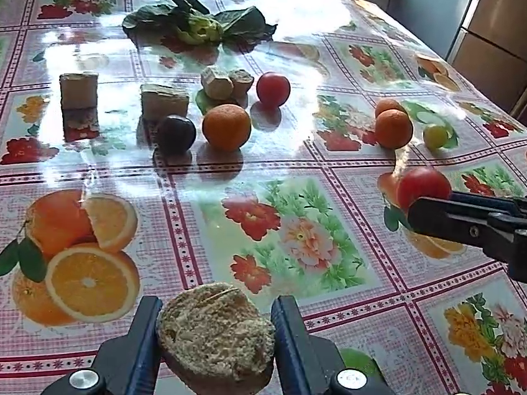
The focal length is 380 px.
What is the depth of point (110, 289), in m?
0.180
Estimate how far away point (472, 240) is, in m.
0.145
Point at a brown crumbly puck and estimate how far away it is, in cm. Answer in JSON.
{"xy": [215, 340], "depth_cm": 10.0}
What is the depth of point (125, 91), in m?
0.306
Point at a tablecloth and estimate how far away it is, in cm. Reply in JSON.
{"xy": [298, 230], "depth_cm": 23.1}
